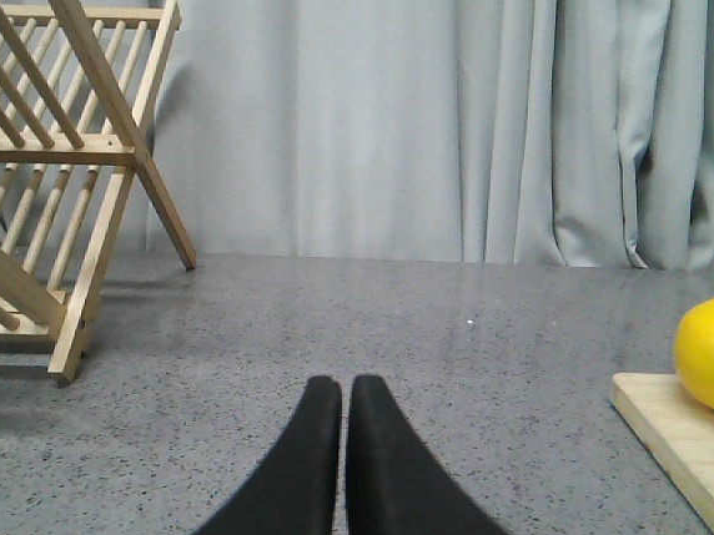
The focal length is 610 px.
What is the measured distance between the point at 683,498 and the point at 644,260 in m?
0.47

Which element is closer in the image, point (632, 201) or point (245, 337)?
point (245, 337)

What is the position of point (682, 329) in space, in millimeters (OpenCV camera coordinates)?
(179, 34, 346)

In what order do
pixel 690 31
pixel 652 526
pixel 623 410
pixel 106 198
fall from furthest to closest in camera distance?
pixel 690 31 > pixel 106 198 > pixel 623 410 > pixel 652 526

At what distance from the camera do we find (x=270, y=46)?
66.0 centimetres

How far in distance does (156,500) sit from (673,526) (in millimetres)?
234

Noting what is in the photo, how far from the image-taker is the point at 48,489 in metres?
0.30

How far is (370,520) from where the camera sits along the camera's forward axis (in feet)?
0.25

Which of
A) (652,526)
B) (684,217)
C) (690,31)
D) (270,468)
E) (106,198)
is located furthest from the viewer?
(684,217)

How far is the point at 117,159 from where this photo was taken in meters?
0.47

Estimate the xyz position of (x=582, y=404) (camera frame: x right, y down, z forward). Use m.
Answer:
(0.140, 0.085, 0.391)

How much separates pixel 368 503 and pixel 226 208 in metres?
0.66

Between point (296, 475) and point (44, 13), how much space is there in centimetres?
67.5

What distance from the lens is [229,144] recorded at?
2.258ft

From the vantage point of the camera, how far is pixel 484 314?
547 mm

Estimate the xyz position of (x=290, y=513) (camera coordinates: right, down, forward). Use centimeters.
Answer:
(-0.8, 2.8, 7.0)

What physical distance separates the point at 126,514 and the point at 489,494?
0.17 metres

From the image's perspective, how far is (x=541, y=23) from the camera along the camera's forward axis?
0.63 metres

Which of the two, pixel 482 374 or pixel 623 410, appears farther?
pixel 482 374

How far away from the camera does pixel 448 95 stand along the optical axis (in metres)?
0.67

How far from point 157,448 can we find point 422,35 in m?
0.50

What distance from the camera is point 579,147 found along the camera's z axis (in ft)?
2.21

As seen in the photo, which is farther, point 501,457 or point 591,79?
point 591,79
